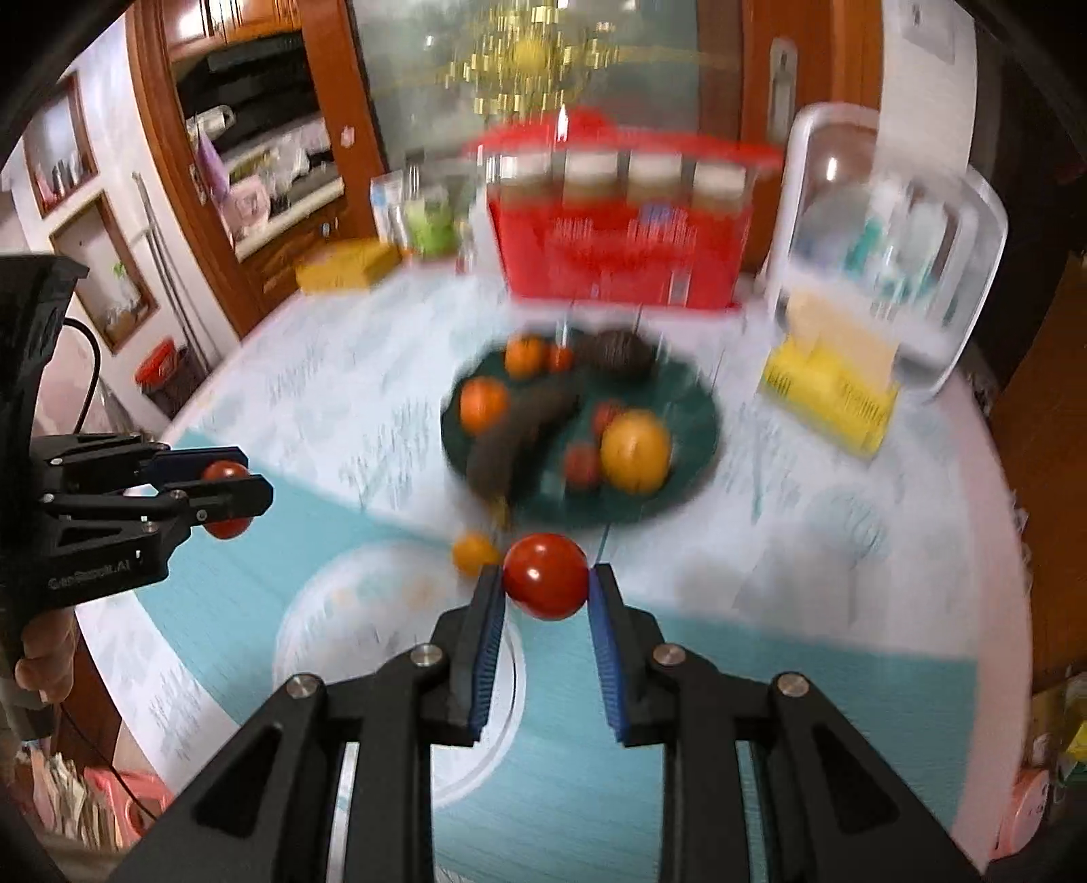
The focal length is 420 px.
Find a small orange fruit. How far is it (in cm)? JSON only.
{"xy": [474, 552], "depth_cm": 27.5}
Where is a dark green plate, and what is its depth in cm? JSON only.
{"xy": [687, 401], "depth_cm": 35.3}
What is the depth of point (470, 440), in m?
0.35
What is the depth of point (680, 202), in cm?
34.2
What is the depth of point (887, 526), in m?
0.27
